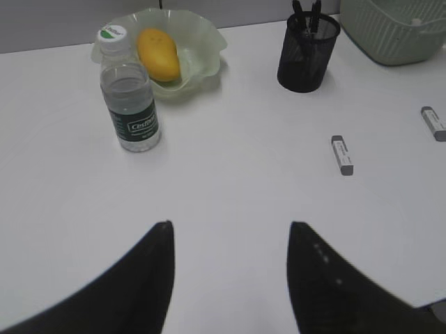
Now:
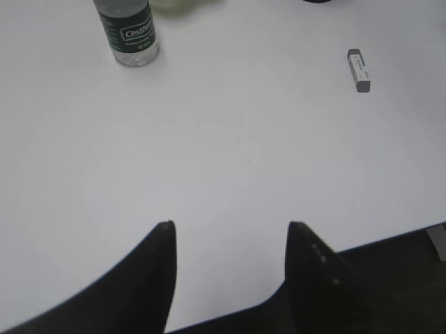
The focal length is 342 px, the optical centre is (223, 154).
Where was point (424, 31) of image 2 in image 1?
[399, 118]
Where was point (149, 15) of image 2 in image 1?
[153, 110]
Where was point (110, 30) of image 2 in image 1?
[118, 124]
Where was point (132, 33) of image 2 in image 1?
[138, 125]
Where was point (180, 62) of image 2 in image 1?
[179, 147]
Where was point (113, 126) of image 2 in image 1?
[116, 210]
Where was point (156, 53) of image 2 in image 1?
[158, 140]
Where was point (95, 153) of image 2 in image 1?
[97, 237]
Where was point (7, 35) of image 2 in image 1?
[23, 123]
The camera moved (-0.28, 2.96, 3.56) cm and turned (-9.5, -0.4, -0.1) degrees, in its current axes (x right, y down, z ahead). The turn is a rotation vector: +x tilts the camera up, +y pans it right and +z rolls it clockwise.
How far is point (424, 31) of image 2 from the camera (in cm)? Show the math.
Match in image 1: (399, 118)
Lens distortion: small
Without the rotation = (399, 118) rotated by (9.5, 0.4, 0.1) degrees = (408, 59)
Parallax in y = 59 − 31 = 28 px
Pixels from centre = 59 − 154 = -95 px
Depth = (focal length × move down − pixels from centre × move ahead) ÷ parallax = (342 × 2.96 − (-95) × 3.56) ÷ 28 = (1012.32 − (-338.2)) ÷ 28 = 1350.52 ÷ 28 = 48.2 cm
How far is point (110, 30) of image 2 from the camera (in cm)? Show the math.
Match in image 1: (118, 124)
Lens distortion: small
Without the rotation = (118, 124) rotated by (9.5, 0.4, 0.1) degrees = (118, 65)
Parallax in y = 65 − 30 = 35 px
Pixels from centre = 65 − 154 = -89 px
Depth = (focal length × move down − pixels from centre × move ahead) ÷ parallax = (342 × 2.96 − (-89) × 3.56) ÷ 35 = (1012.32 − (-316.84)) ÷ 35 = 1329.16 ÷ 35 = 38.0 cm
